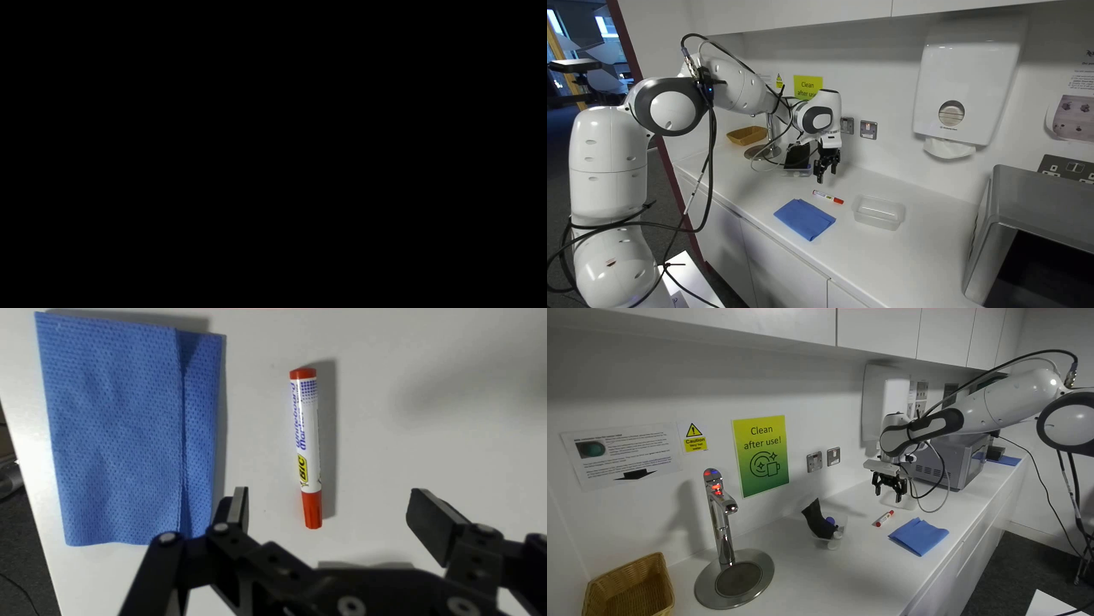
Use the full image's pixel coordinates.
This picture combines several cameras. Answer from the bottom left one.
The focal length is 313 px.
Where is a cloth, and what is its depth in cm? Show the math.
Position in the image: (124, 436)
Edge pixels: (49, 428), (216, 434)
Apparent span = √((216 - 49)² + (434 - 428)²) = 167 px
Actual span ≈ 12.9 cm
Distance = focal length × actual span / apparent span = 313 × 12.9 / 167 = 24.2 cm
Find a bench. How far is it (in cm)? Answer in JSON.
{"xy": [384, 449], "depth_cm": 26.4}
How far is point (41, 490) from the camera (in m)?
0.274
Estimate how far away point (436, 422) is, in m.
0.257
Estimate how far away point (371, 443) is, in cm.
26.2
